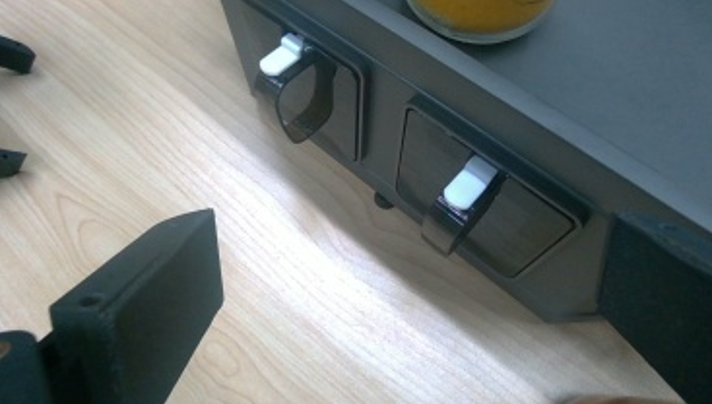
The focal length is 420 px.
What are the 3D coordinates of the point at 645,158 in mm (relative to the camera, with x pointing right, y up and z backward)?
(105, 16, -148)

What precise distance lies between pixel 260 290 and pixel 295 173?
80mm

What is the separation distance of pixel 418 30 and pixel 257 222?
6.32 inches

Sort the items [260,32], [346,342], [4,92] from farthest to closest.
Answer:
[4,92] → [346,342] → [260,32]

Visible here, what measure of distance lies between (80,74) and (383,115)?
26.2cm

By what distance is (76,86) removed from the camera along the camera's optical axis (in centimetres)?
31.8

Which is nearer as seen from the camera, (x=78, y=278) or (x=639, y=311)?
(x=639, y=311)

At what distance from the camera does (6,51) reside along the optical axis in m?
0.301

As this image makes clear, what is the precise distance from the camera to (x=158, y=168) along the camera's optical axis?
284 mm

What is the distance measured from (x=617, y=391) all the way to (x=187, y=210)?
27.0 centimetres

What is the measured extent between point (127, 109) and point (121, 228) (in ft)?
0.313

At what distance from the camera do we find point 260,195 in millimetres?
275

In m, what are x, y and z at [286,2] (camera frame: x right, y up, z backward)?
(-0.031, 0.089, -0.187)

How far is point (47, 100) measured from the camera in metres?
0.312

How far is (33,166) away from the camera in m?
0.284

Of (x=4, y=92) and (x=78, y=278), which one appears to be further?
(x=4, y=92)

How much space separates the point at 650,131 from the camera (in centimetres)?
15.3

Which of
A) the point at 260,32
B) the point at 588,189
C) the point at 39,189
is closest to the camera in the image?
the point at 588,189

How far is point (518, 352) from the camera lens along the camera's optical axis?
230 millimetres

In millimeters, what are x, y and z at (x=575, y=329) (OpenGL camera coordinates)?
(125, -72, -236)

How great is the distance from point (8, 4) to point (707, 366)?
0.494 metres

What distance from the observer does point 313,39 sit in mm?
184

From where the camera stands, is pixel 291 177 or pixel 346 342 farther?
pixel 291 177
